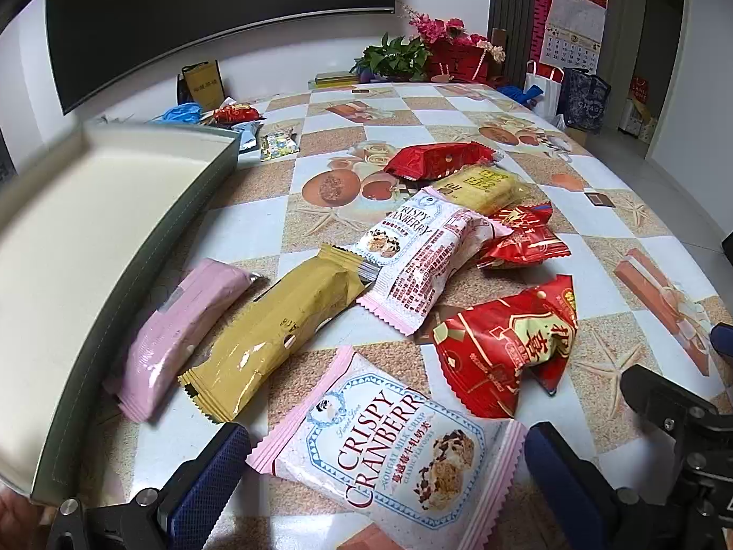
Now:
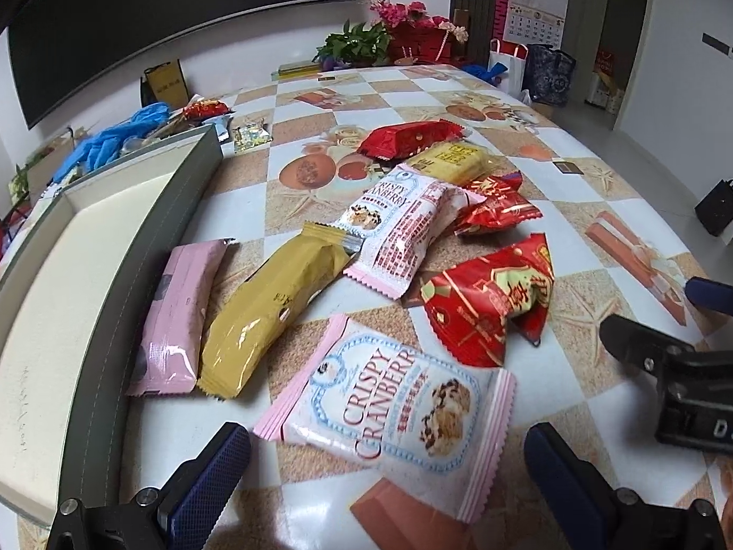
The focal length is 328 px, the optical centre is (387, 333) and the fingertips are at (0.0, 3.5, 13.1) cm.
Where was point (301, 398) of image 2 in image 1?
[296, 435]
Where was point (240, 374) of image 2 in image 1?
[238, 399]
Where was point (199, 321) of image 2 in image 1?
[203, 337]
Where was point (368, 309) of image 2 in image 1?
[378, 343]
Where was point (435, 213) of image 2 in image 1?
[457, 244]
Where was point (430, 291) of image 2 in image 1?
[443, 333]
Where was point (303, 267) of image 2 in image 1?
[314, 292]
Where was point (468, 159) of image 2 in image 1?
[497, 186]
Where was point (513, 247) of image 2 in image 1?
[536, 288]
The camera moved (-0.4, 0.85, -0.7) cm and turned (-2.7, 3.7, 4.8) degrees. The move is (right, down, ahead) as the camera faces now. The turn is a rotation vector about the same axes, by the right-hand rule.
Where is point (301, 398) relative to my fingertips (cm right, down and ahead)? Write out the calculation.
Match in image 1: (296, 435)
Lens distortion: too large to triangulate
Estimated depth ≈ 10.3 cm
Right of the camera = (x − centre x) × depth ÷ focal length = (301 − 387) × 10.3 ÷ 328 = -2.7 cm
Down from the camera = (y − centre y) × depth ÷ focal length = (398 − 333) × 10.3 ÷ 328 = 2.0 cm
Offset = (right, down, depth) − fingertips = (-2.7, 2.0, 10.3) − (0.0, 3.5, 13.1) = (-2.7, -1.5, -2.8) cm
If I closed now, would that point be between the fingertips? no
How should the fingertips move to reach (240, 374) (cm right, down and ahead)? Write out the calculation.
Match in image 1: (238, 399)
Lens distortion: too large to triangulate
Estimated depth ≈ 11.4 cm
Right of the camera ≈ -5.5 cm
Down from the camera ≈ 1.5 cm
Offset = (right, down, depth) − fingertips = (-5.5, 1.5, 11.4) − (0.0, 3.5, 13.1) = (-5.5, -2.0, -1.7) cm
If I closed now, would that point be between the fingertips? no
